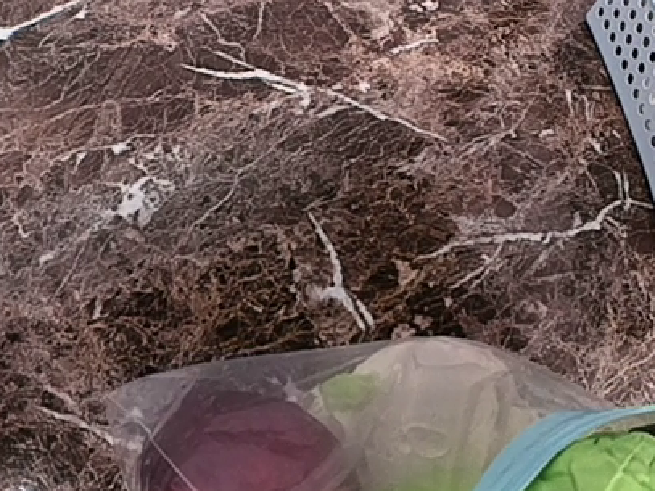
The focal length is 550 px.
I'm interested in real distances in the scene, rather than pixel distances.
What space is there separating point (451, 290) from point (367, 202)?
0.069m

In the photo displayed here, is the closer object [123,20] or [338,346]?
[338,346]

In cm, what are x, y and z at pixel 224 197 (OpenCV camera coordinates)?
(-5.6, -2.6, 29.6)

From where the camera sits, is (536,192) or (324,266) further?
(536,192)

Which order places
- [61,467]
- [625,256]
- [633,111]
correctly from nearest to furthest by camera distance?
[61,467] → [625,256] → [633,111]

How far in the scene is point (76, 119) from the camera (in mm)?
293

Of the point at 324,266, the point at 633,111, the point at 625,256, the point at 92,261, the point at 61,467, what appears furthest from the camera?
the point at 633,111

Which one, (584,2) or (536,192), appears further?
(584,2)

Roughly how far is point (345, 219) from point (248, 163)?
6.3 cm

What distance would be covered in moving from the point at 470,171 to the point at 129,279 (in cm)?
21.3

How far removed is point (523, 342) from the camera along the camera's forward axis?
0.305m

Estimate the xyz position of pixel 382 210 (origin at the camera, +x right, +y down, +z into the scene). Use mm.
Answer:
(31, -20, 314)

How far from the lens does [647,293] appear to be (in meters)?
0.342

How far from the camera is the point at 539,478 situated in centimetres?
8.8

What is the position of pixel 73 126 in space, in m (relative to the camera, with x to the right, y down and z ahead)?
(-0.146, -0.070, 0.291)

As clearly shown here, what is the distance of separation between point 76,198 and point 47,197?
0.017 m

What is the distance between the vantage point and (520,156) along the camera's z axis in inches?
13.98

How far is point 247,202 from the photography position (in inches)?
11.72

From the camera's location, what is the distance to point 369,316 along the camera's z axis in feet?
0.950

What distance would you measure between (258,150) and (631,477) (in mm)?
266

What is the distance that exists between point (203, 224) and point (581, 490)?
24.0 centimetres

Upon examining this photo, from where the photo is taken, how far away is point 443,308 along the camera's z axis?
30.1 cm

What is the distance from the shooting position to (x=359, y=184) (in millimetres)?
317
